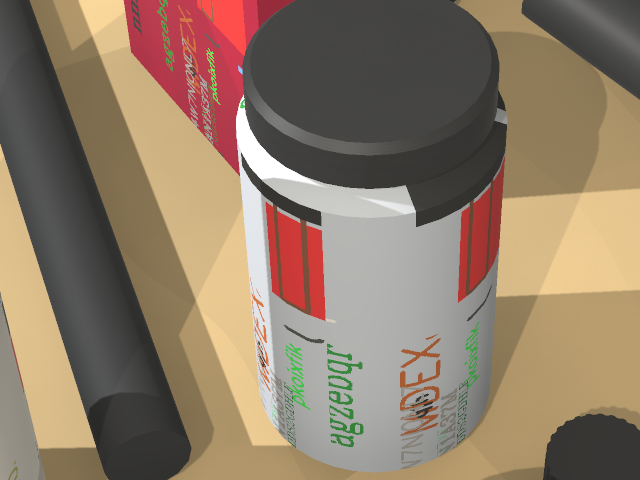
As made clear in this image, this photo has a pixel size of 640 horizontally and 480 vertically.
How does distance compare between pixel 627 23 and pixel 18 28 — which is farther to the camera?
pixel 18 28

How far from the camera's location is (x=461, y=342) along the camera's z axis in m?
0.468

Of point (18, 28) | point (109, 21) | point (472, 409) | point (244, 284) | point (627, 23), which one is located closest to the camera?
point (627, 23)

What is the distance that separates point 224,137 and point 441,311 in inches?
5.97

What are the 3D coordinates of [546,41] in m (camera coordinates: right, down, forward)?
(0.080, -0.070, 0.626)

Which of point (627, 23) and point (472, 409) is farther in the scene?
point (472, 409)

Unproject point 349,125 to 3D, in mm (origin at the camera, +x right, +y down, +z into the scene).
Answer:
(7, -27, 413)

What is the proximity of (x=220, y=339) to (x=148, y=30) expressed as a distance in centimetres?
12.2

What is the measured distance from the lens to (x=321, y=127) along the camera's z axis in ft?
1.355

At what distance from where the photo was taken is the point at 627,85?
0.454m

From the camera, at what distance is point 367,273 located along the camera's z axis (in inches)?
17.13

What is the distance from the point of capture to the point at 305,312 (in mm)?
453

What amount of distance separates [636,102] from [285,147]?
220 millimetres

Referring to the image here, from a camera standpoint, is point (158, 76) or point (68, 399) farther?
point (158, 76)

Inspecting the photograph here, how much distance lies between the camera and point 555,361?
1.734ft

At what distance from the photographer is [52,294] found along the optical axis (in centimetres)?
52.9

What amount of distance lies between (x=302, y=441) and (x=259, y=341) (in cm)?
3.2

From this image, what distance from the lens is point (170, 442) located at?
1.607 feet

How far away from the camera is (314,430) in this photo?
1.606ft

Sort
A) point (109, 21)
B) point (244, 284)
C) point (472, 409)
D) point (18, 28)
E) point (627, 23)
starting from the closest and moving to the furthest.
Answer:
point (627, 23), point (472, 409), point (244, 284), point (18, 28), point (109, 21)

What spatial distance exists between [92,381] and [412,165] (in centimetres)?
13.5

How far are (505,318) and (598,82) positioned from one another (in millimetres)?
112

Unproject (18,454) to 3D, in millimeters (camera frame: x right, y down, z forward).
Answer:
(-74, 53, 437)
